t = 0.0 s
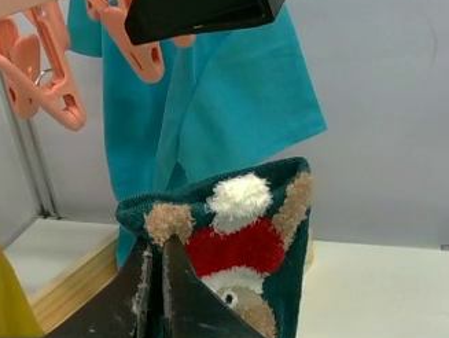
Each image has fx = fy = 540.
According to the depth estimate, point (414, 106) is 69 cm from the camera.
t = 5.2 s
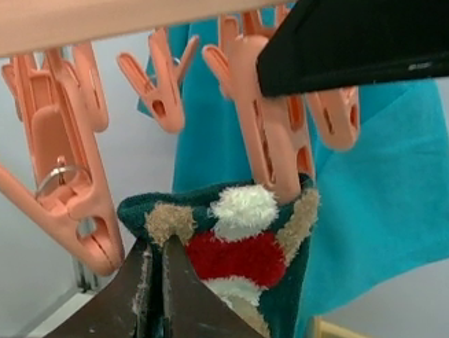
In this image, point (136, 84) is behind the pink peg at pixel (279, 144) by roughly 16 cm.
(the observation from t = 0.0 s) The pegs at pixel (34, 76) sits 27 cm from the camera.
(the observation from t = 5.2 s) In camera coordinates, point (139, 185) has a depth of 76 cm.
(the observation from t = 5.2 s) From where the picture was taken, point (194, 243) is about 15 cm away.
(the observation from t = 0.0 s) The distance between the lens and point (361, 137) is 73 cm.
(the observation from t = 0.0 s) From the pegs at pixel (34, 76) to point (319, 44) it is 49 cm.
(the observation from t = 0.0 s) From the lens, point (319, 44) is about 69 cm away.
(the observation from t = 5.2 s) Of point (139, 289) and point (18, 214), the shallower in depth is point (139, 289).
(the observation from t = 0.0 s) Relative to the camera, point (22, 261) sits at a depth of 77 cm.
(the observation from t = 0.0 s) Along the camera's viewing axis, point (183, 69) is 48 cm out.
